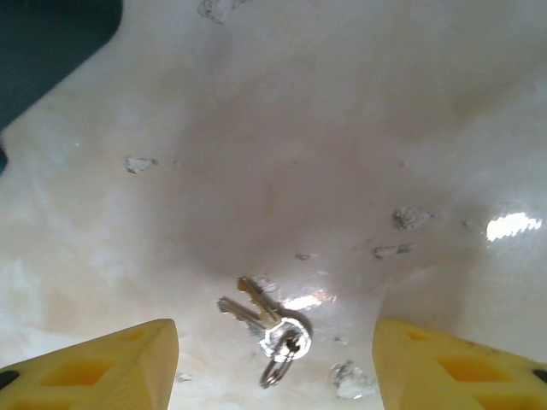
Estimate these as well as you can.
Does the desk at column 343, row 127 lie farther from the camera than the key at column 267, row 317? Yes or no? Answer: No
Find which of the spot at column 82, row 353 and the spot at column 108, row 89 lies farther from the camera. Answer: The spot at column 108, row 89
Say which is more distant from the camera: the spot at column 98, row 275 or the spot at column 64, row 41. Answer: The spot at column 98, row 275
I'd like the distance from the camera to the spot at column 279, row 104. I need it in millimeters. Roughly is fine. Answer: 88 mm
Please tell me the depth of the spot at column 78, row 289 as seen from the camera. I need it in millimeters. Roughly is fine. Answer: 130 mm
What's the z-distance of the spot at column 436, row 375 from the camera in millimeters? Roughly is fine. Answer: 62 mm
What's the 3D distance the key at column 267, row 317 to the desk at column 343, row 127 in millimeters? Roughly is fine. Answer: 63 mm
